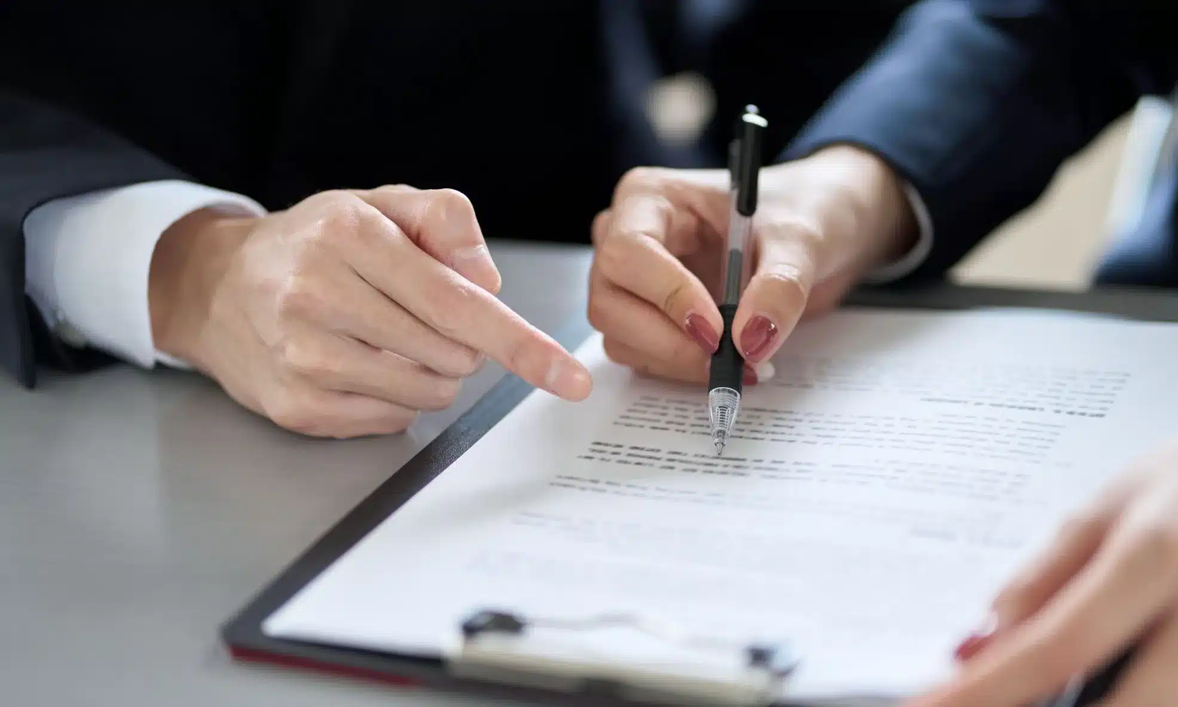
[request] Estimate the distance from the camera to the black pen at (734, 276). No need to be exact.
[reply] 59 centimetres.
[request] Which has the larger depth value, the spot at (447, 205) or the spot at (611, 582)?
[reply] The spot at (447, 205).
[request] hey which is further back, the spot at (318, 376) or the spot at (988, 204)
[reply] The spot at (988, 204).
